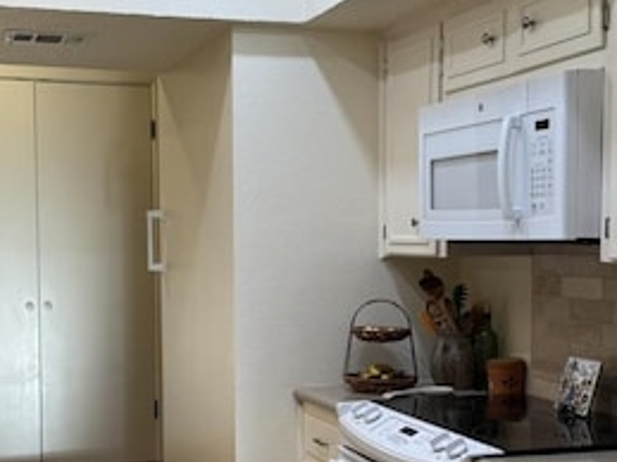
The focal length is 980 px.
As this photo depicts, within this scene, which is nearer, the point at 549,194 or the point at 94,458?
the point at 549,194

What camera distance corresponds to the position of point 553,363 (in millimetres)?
3173

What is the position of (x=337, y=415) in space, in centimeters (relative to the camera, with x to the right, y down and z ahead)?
(9, 59, 312)

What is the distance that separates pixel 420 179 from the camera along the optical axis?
10.4ft

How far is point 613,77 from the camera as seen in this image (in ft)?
8.04

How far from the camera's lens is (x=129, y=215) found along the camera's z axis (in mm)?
5638

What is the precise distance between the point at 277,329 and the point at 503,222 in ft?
3.48

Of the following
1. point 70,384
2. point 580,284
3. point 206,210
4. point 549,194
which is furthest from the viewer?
point 70,384

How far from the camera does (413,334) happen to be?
3.59 metres

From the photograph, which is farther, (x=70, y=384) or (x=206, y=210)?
(x=70, y=384)

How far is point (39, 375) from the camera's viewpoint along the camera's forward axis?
17.8 ft

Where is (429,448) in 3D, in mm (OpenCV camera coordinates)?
(308, 558, 2513)

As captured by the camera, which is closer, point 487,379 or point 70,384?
point 487,379

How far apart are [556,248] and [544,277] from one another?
167mm

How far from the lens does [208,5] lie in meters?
3.26

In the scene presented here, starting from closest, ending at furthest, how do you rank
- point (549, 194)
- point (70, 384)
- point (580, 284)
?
point (549, 194) → point (580, 284) → point (70, 384)

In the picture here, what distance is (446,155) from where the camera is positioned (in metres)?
3.00

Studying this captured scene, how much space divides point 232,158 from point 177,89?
2.75 feet

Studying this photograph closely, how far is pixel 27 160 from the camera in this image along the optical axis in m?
5.41

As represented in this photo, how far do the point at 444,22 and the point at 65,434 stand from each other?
3.43 m

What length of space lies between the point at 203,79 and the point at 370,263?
37.2 inches

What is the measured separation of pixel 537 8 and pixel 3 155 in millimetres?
3492

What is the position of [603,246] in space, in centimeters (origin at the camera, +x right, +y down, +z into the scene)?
(72, 4, 248)
